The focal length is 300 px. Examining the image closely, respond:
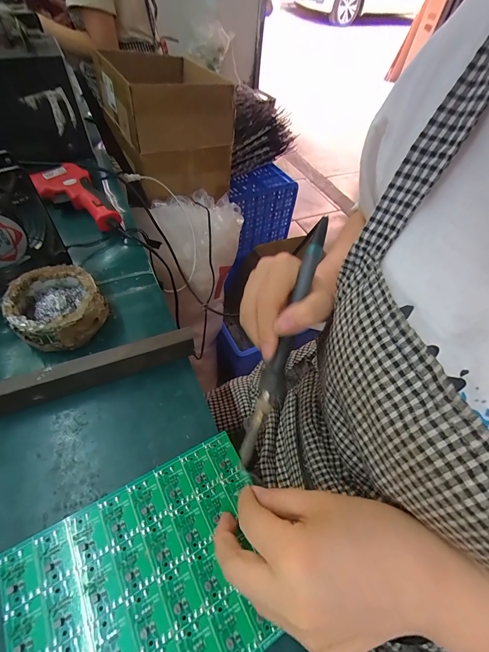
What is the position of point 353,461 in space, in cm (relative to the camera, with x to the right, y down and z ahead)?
(8.2, 10.2, 22.3)

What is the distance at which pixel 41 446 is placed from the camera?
0.244m

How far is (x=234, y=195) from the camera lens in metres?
1.075

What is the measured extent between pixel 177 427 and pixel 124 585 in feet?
0.349

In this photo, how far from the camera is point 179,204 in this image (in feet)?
2.357

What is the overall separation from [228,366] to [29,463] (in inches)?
27.13

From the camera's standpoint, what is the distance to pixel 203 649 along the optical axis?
177 millimetres

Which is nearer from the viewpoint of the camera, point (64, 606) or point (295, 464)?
point (64, 606)

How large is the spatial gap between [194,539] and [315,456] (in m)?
0.131

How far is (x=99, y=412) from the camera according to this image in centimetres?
26.6

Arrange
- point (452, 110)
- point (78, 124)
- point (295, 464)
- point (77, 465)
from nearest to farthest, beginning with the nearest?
point (452, 110), point (77, 465), point (295, 464), point (78, 124)

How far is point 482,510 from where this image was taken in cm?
12.7

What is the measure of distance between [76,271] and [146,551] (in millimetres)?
258

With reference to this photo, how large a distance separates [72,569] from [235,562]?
0.113 metres

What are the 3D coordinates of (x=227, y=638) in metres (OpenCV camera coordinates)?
(-0.010, 0.189, 0.181)

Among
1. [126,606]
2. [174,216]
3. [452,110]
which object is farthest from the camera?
[174,216]

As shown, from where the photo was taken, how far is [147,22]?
1123 mm

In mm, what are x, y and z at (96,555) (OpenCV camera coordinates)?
(-99, 154, 200)

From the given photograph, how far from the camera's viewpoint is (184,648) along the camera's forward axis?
17.7 cm

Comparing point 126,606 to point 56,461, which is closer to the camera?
point 126,606

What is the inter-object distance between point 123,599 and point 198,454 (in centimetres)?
9.5

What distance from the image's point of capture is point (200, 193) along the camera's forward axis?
0.791m

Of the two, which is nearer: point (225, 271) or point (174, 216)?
point (174, 216)
